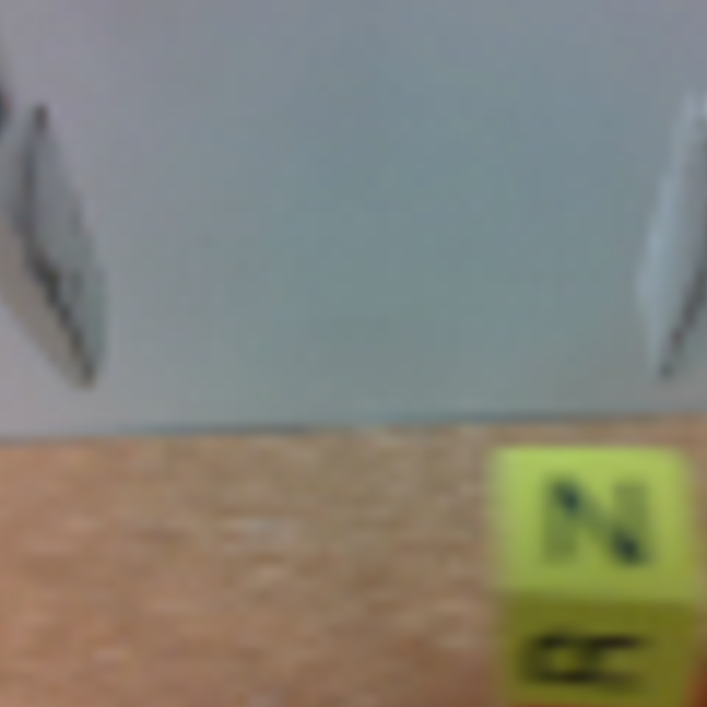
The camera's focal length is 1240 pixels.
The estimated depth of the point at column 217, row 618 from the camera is 28.8 centimeters.
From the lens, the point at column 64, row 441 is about 33.4 centimeters away.
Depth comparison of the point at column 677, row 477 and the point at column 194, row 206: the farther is the point at column 194, row 206.
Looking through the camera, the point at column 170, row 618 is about 28.9 centimeters away.
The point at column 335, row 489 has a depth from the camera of 31.6 centimeters.
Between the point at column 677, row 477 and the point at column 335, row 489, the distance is 11.6 centimeters.
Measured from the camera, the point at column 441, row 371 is 33.4 centimeters away.
